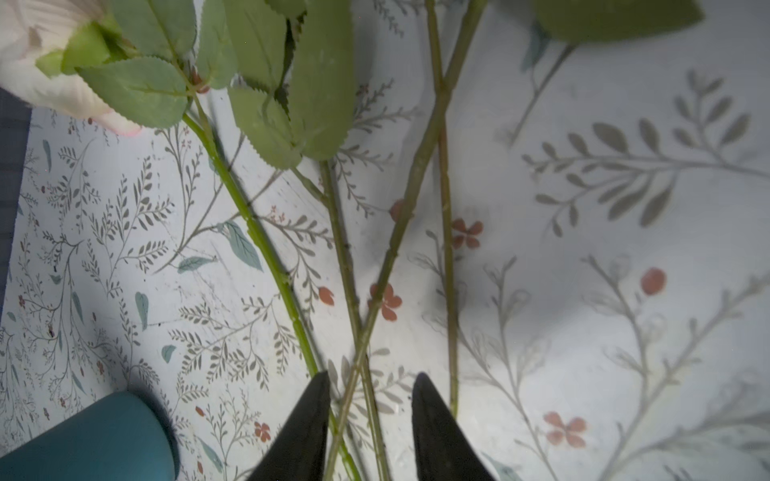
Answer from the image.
> If the photo were flipped upside down, which of the green stem @ <258, 234> or the teal opaque vase @ <110, 443> would end up nearer the top edge?
the teal opaque vase
> Coming at the green stem @ <258, 234> from the same side as the teal opaque vase @ <110, 443>: is that the right or left in the camera image?
left
> Scanning upward from the bottom edge of the image, which of the teal opaque vase @ <110, 443> or the green stem @ <258, 234> do you hit last?
the green stem
> If the gripper moved left, as seen from its wrist camera, would that carry it toward the teal opaque vase @ <110, 443>?
yes
> Which of the gripper's sides, left or right, faces away from the green stem @ <258, 234> from the wrist camera's view?
right
